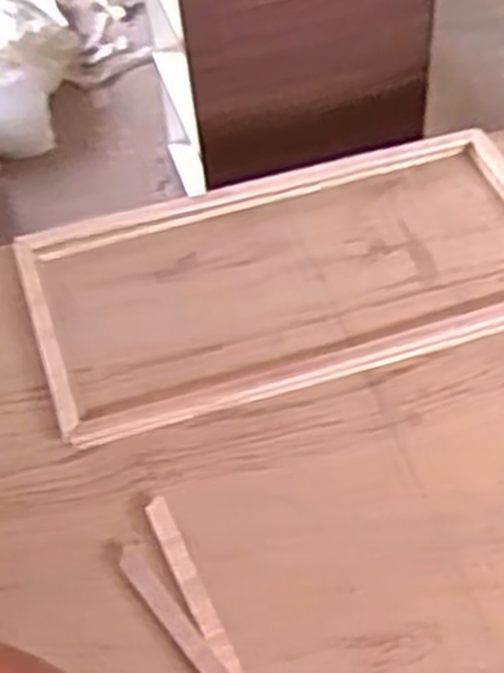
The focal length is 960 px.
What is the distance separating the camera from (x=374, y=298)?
111.1 cm

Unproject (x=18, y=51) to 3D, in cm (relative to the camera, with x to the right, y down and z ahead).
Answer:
(-57.5, -70.0, 247.3)

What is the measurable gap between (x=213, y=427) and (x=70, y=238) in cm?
34.2

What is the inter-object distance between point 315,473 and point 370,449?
6.5 centimetres

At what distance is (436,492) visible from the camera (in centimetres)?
95.2

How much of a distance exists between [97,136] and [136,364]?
1.50 meters

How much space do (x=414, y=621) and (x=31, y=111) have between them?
1.79 m

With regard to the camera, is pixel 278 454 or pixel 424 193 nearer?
pixel 278 454

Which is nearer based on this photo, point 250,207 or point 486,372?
point 486,372

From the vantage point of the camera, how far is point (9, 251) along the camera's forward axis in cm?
118.0

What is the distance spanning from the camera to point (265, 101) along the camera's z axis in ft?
5.97

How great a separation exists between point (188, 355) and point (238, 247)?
17.9 cm

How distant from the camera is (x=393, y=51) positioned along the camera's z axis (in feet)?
5.82

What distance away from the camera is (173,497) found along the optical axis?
3.117 feet

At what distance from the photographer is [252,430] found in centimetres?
100.6

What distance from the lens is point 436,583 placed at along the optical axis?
880 mm

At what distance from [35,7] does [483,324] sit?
1.97 meters

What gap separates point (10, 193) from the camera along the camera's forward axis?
230.5cm

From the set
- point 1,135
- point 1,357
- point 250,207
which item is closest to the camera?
point 1,357

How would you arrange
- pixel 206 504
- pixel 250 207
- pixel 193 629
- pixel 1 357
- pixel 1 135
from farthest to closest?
pixel 1 135, pixel 250 207, pixel 1 357, pixel 206 504, pixel 193 629

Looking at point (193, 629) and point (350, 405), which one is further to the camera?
point (350, 405)

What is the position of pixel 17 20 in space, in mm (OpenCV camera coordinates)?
(-591, -792, 2531)

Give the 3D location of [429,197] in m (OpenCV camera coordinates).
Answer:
(0.224, -0.174, 1.226)
